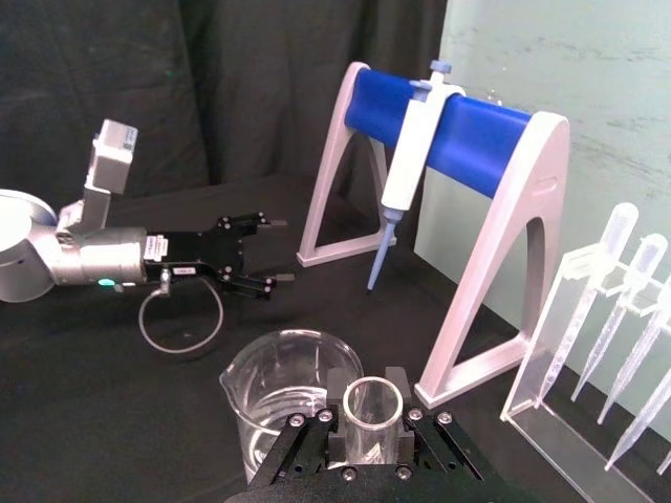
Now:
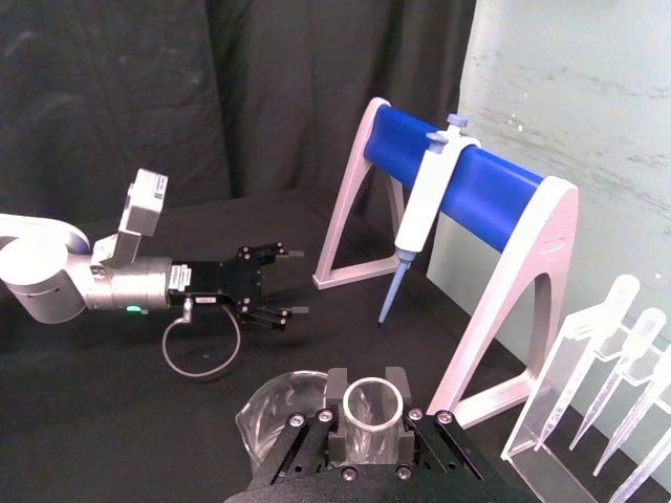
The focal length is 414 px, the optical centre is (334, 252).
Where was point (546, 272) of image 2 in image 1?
[539, 217]
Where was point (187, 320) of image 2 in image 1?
[165, 291]
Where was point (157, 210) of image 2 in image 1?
[126, 161]
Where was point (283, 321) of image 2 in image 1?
[268, 289]
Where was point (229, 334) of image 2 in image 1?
[210, 312]
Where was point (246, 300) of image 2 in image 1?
[228, 268]
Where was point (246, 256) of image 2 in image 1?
[227, 225]
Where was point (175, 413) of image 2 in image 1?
[156, 392]
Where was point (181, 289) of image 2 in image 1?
[158, 259]
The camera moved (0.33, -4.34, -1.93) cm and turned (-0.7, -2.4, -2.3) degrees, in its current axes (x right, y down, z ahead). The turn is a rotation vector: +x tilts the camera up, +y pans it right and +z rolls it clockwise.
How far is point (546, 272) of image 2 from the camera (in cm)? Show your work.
Match in image 1: (539, 217)
Lens distortion: small
Corrected for the turn = (539, 217) rotated by (0.7, 2.4, 2.3) degrees = (563, 220)
Shift in y = 220 - 272 = -52 px
Pixels from centre = 220 - 252 = -32 px
Depth = (focal length * move down - pixels from centre * move ahead) / shift = (414 * (-4.34) - (-32) * (-1.93)) / (-52) = (-1796.76 - 61.76) / (-52) = -1858.52 / (-52) = 35.7 cm
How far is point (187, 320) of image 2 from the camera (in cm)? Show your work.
Match in image 1: (165, 291)
Lens distortion: small
Corrected for the turn = (165, 291) rotated by (0.7, 2.4, 2.3) degrees = (184, 279)
Shift in y = 279 - 320 = -41 px
Pixels from centre = 279 - 252 = 27 px
Depth = (focal length * move down - pixels from centre * move ahead) / shift = (414 * (-4.34) - 27 * (-1.93)) / (-41) = (-1796.76 - (-52.11)) / (-41) = -1744.65 / (-41) = 42.6 cm
